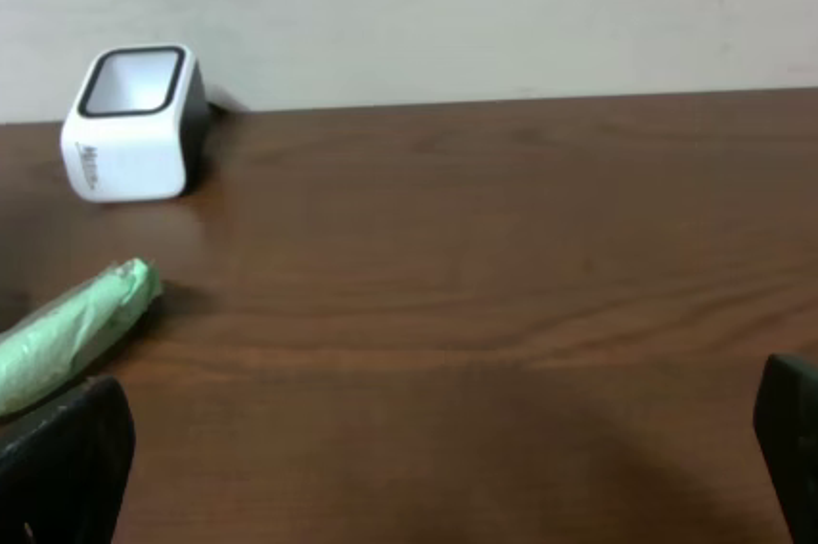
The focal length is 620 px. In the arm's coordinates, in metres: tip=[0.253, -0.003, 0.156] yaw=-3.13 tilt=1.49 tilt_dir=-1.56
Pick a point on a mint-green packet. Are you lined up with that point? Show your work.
Mint-green packet: pixel (20, 364)
Spot straight below the gripper: below the picture
Gap right in the picture ≈ -0.197 m
Gap up in the picture ≈ 0.146 m
Picture right, in the arm's axes = (cos(yaw), sin(yaw)) = (cos(-3.13), sin(-3.13)) = (-1.000, -0.012)
Picture up, in the arm's axes = (-sin(yaw), cos(yaw)) = (0.012, -1.000)
Move = gap right · picture right + gap up · picture up = -0.197 · (-1.000, -0.012) + 0.146 · (0.012, -1.000) = (0.199, -0.144) m
New position = tip + move = (0.253, -0.003) + (0.199, -0.144) = (0.452, -0.147) m
Length of the move = √(0.199² + (-0.144)²) = 0.246 m
Lined up (within 0.02 m)? 0.246 ≥ 0.02, so no
